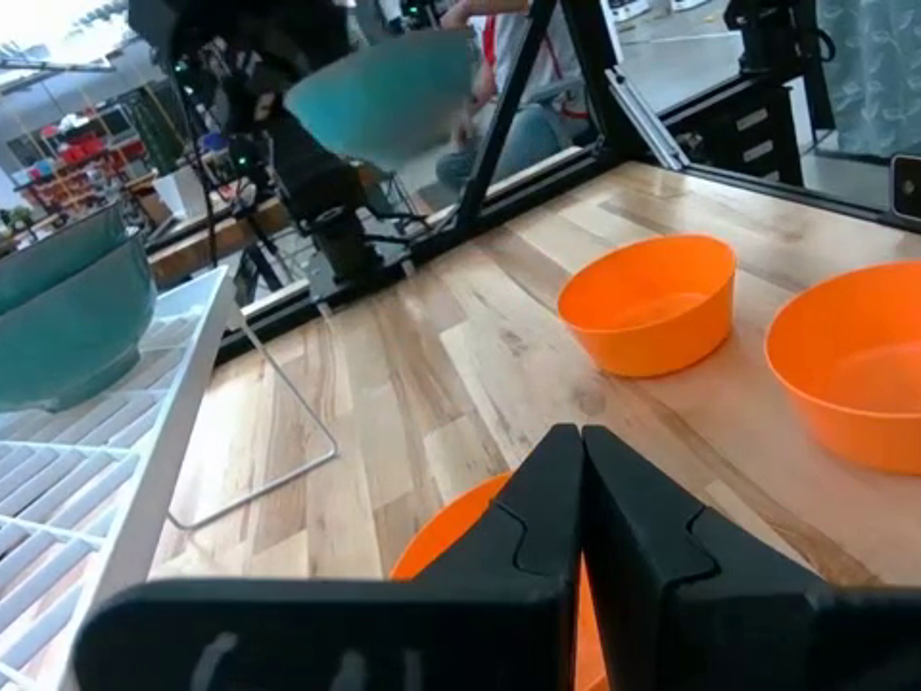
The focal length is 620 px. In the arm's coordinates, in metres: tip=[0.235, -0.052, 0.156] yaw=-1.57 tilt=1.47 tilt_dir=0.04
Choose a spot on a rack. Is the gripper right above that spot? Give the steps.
Rack: pixel (43, 488)
Where the gripper would land: below the picture
Gap right in the picture ≈ -0.218 m
Gap up in the picture ≈ 0.099 m
Picture right, in the arm's axes = (cos(yaw), sin(yaw)) = (cos(-1.57), sin(-1.57)) = (0.001, -1.000)
Picture up, in the arm's axes = (-sin(yaw), cos(yaw)) = (1.000, 0.001)
Move = gap right * picture right + gap up * picture up = -0.218 * (0.001, -1.000) + 0.099 * (1.000, 0.001) = (0.099, 0.218) m
New position = tip + move = (0.235, -0.052) + (0.099, 0.218) = (0.334, 0.166) m
Distance to move = sqrt(0.099^2 + 0.218^2) = 0.239 m
Lined up (within 0.02 m)? 0.239 >= 0.02, so no
